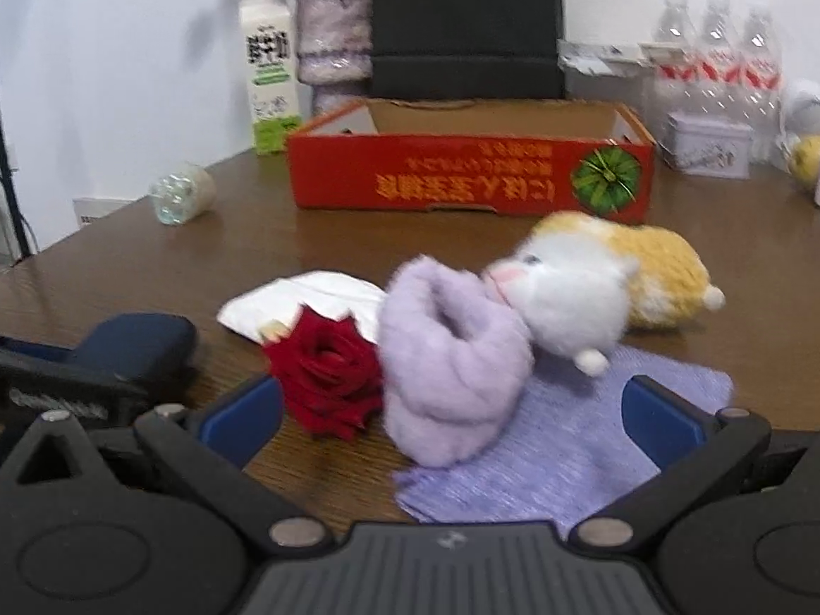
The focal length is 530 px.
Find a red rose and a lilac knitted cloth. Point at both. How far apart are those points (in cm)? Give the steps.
Red rose: pixel (325, 364), depth ≈ 20.5 cm
Lilac knitted cloth: pixel (564, 457), depth ≈ 19.3 cm
Offset in the image plane ≈ 10.2 cm
Depth offset = 20.5 − 19.3 = 1.2 cm
Straight-line distance = √(offset in the image plane² + depth offset²) = √(10.2² + 1.2²) = 10.3 cm
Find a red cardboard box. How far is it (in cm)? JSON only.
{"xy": [489, 155], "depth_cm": 43.2}
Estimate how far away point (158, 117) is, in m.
0.955
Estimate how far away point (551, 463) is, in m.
0.189
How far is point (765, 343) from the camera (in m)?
0.262
